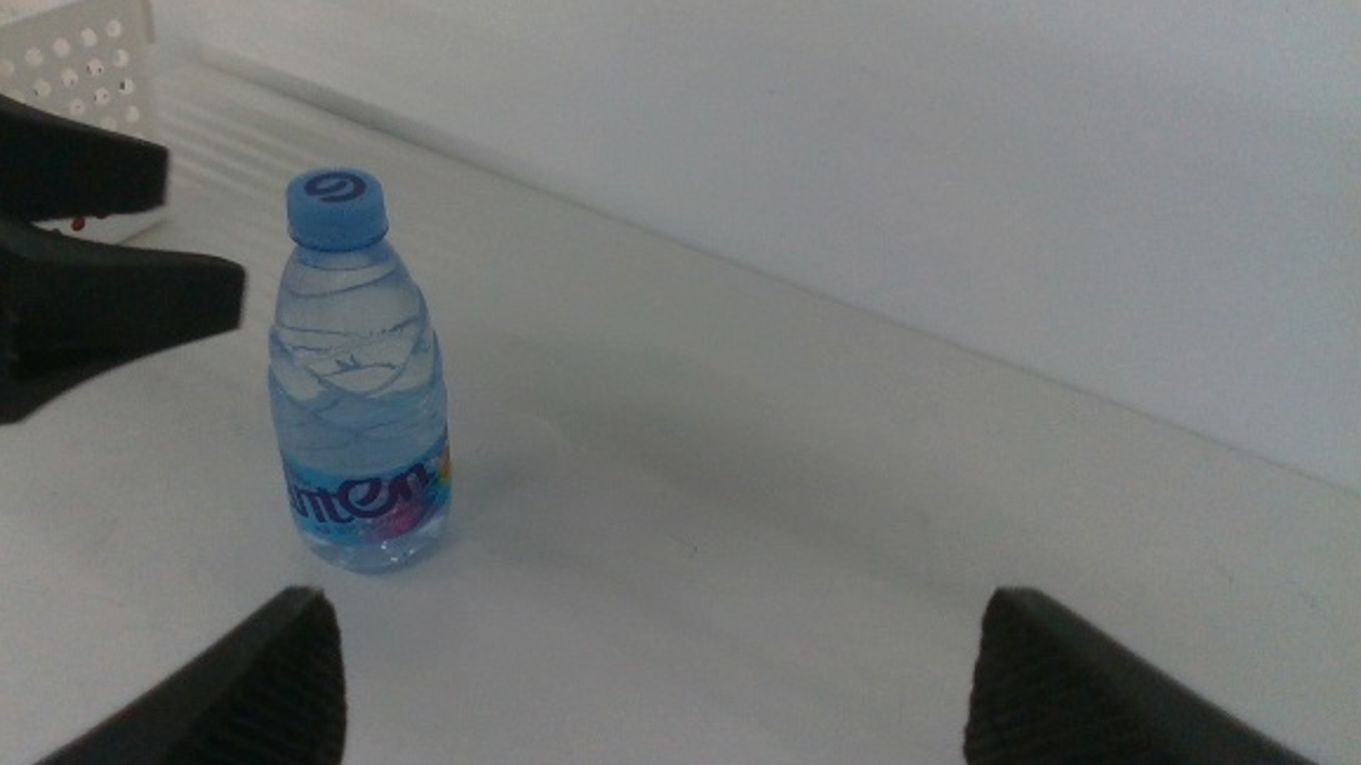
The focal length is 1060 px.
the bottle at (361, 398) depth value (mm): 380
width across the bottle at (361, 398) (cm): 6.2
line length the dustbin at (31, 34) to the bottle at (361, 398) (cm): 27.7
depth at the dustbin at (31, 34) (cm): 50.3
